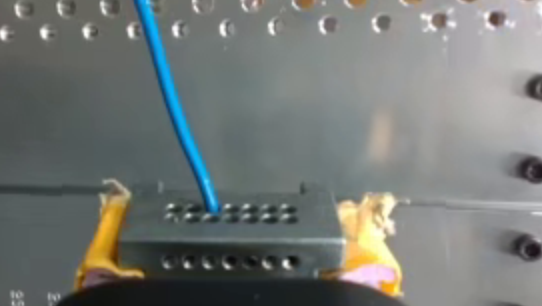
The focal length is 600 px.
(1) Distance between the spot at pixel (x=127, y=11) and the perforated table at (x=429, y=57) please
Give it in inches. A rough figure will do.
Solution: ~5 in.
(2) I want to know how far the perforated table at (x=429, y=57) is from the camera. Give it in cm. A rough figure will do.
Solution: ~23 cm.
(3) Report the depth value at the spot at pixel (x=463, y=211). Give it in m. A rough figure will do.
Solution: ~0.24 m.
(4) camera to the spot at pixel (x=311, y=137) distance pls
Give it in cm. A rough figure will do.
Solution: ~25 cm.
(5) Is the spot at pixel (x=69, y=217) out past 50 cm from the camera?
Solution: No.
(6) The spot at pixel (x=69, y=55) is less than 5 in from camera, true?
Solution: No.
